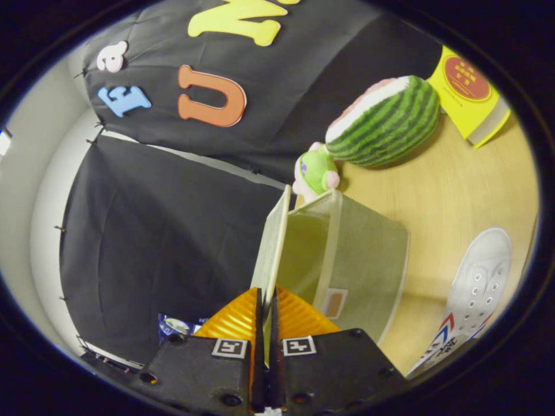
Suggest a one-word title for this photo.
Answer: Gripper
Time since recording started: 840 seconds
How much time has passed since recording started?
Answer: It has been 840 seconds since recording started.
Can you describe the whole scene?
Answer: A two-fingered gripper reaches in from the bottom of a round, wide-angle view towards an open, translucent bin. A watermelon-like item, a small green and pink toy, a yellow item with a red patch and a white shoe sit around it on a light wooden surface. Dark fabric hangs behind, with colourful letters on it.
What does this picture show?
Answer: It is a fisheye view from above a gripper with ridged orange fingers, facing a translucent bin and several objects on a wooden surface.
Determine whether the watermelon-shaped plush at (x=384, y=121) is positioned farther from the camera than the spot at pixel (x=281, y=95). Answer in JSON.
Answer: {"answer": false}
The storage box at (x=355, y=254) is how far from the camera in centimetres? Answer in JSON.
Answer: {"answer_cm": 18.8}
